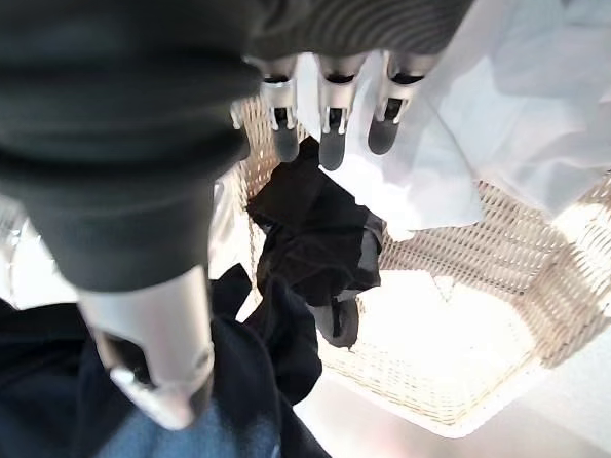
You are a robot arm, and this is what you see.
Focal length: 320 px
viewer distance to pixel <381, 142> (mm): 161
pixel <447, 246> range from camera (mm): 370
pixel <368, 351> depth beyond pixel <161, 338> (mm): 412
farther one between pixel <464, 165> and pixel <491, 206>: pixel <491, 206>
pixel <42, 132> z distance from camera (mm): 44
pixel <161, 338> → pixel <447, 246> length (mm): 356
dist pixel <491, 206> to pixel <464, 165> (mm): 133
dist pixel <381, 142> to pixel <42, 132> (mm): 141
